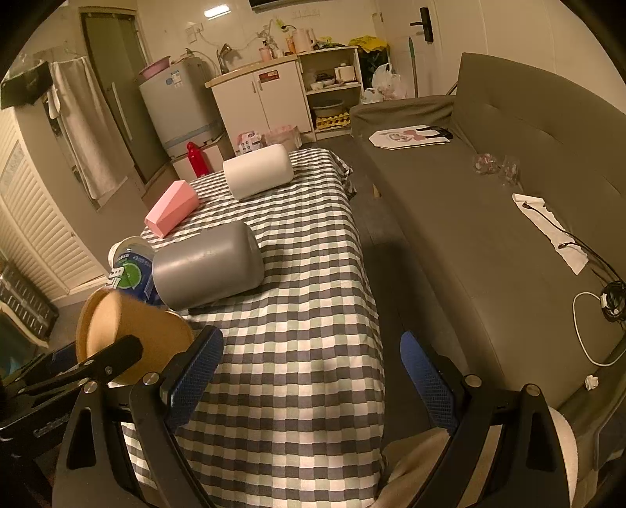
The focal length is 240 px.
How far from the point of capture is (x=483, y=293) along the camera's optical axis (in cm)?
39.4

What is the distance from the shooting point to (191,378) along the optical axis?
0.074m

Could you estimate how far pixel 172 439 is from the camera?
45 millimetres

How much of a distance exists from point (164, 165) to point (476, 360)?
7.544 feet

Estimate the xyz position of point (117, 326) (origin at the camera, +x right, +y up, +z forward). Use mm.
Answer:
(-127, -42, 114)

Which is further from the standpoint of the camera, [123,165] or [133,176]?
[133,176]

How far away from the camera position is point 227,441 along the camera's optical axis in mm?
139

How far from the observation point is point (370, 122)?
96.0 centimetres

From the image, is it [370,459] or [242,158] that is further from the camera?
[242,158]

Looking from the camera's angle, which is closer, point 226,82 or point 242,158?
point 242,158

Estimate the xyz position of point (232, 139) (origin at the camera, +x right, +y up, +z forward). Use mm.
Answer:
(-690, 1046, 1784)

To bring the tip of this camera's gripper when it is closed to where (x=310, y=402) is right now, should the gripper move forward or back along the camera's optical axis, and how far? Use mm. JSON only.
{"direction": "forward", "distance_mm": 25}

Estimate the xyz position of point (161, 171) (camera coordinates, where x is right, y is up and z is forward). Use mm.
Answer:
(-1255, 754, 1605)

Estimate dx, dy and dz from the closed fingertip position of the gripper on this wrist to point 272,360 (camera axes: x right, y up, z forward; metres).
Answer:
(-0.035, -0.043, 0.055)

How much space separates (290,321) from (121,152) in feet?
5.480

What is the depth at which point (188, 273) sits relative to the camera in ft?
0.645

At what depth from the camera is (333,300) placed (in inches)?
8.27

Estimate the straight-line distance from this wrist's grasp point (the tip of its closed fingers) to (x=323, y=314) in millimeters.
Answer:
74

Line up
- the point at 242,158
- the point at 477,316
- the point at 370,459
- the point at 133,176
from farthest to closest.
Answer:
1. the point at 133,176
2. the point at 477,316
3. the point at 242,158
4. the point at 370,459

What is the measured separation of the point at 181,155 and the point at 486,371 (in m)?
2.277

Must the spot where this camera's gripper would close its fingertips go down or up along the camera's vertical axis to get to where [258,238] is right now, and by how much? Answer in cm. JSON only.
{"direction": "up", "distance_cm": 6.6}

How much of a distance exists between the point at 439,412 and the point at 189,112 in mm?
2100

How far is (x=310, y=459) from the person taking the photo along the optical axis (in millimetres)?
124

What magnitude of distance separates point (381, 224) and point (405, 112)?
57.2 cm

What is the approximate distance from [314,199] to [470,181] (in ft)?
1.997

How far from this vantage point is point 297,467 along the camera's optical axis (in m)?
0.121

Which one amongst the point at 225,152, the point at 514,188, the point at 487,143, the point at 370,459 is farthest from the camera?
the point at 225,152
